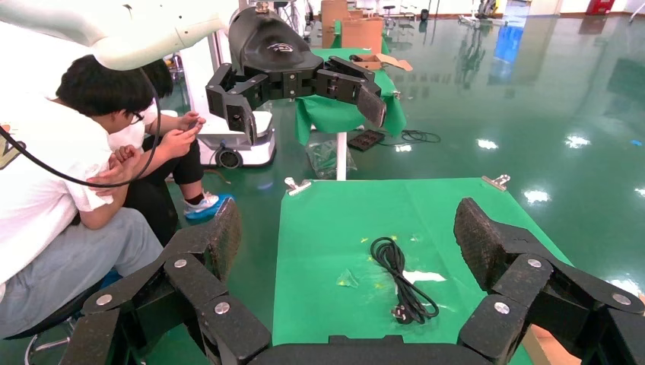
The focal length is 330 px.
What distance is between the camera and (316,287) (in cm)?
62.6

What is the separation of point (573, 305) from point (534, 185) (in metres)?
2.377

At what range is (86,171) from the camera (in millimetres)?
740

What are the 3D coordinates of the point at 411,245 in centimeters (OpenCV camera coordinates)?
(18.7, 12.8, 71.7)

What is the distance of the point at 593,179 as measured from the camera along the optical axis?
84.32 inches

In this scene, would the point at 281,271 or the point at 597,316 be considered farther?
the point at 281,271

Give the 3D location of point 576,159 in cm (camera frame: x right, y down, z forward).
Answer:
(179.7, -19.2, 234.0)

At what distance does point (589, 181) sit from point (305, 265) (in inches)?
89.69

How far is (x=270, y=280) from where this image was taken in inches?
63.85

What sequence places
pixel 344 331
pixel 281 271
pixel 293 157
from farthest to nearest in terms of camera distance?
pixel 293 157 → pixel 281 271 → pixel 344 331

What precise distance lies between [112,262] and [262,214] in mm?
1169

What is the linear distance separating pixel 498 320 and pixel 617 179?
2782 millimetres

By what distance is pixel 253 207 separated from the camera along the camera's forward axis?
6.941 feet

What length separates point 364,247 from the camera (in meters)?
0.713

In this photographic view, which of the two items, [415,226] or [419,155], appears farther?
[419,155]

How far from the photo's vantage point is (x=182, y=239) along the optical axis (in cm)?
11.2

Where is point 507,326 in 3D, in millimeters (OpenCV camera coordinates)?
(40, 31, 73)

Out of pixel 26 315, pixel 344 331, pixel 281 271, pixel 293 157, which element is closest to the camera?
pixel 344 331

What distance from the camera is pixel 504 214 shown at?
79.8cm

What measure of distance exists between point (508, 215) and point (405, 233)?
265mm

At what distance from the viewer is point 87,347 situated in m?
0.071

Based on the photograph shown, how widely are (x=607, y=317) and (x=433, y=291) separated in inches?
22.53
